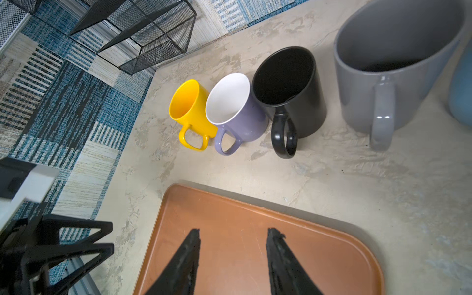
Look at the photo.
(1) Answer up or down. In the frame, which way is the grey mug near (397,40) from the yellow mug near (187,114)?
Solution: up
(2) Must the grey mug near (397,40) go left or right to be in the horizontal centre of the picture?
Solution: left
(3) With the gripper not moving, is it right or left that the black mug near (286,89) must go in the image to align with it?
Solution: left
(4) In the frame, are the jaws right or left of the yellow mug near (187,114)?
Solution: right
(5) Does the lavender mug near (223,102) lie to the left of the gripper? True or false?
Solution: true
